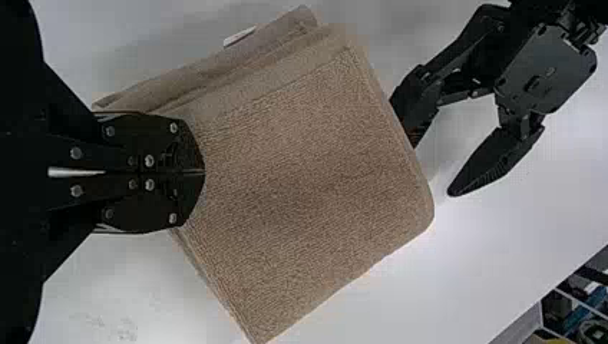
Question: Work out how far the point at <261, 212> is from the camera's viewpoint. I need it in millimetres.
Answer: 199 millimetres

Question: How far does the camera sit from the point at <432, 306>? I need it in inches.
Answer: 14.7 inches

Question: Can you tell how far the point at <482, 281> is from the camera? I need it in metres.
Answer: 0.404 metres

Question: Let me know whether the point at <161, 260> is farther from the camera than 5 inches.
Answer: yes

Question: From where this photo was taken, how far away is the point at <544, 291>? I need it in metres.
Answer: 0.465 metres

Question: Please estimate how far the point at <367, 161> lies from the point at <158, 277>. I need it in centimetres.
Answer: 18.3 centimetres

